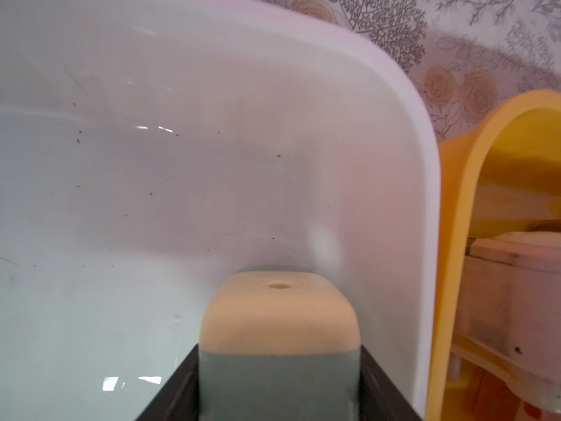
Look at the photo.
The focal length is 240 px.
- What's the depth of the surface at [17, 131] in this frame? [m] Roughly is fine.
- approximately 0.12 m
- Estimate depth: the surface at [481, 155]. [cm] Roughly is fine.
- approximately 10 cm
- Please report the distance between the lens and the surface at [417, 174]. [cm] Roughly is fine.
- approximately 9 cm
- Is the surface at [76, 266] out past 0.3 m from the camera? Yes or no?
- no
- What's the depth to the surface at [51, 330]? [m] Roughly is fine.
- approximately 0.12 m
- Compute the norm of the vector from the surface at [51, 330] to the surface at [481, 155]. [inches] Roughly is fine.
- approximately 9 in
